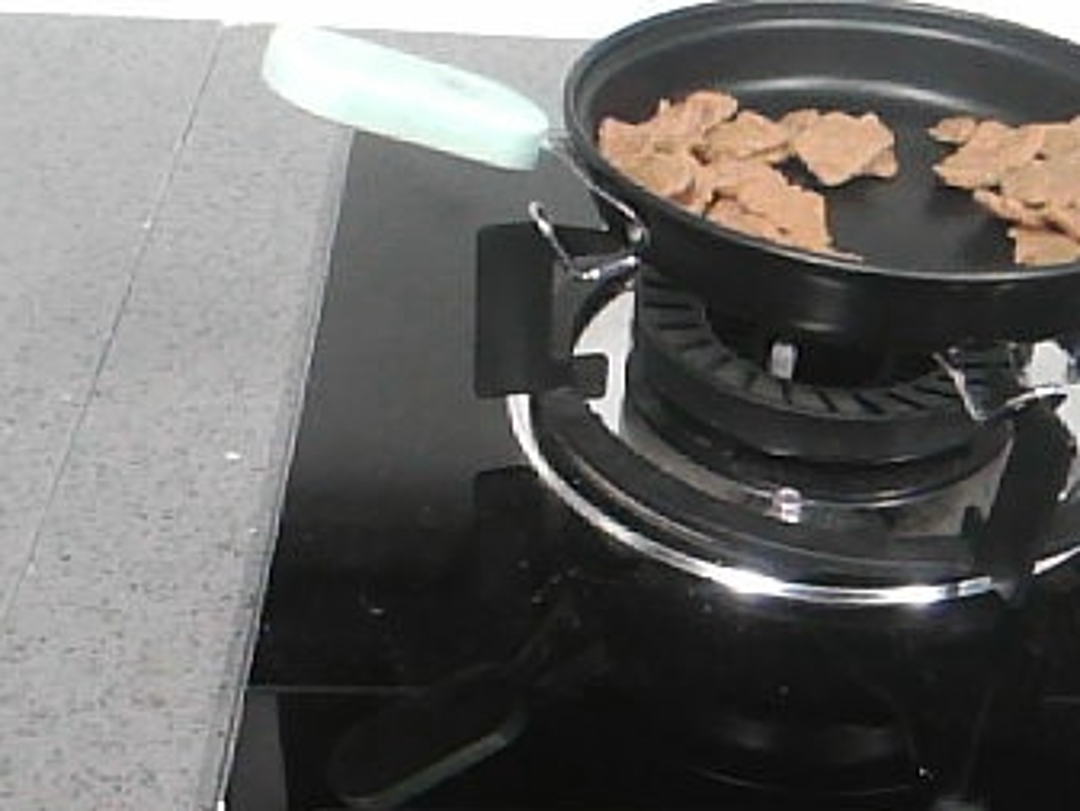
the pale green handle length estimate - 0.06 metres.
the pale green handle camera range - 0.33 metres.
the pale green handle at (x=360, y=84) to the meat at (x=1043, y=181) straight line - 0.18 metres.
